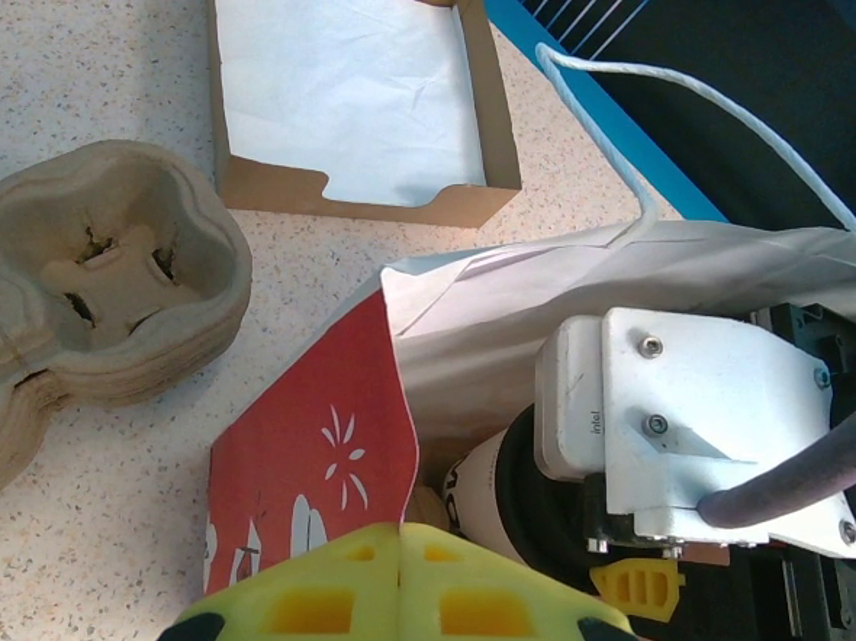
versus the gift bag at (338, 406), is the cardboard box at (251, 184) farther or closer in camera depth?
Answer:
farther
With respect to the image's vertical axis, is the gift bag at (338, 406) displaced down or up from the cardboard box at (251, 184)?
Answer:
down
Please indicate whether the robot's gripper is to the left or right of the gift bag at (338, 406) in the image.
Answer:
right
quick one: gripper goes right, does it move away from the cardboard box at (251, 184)? Return a boolean.
Answer:
true
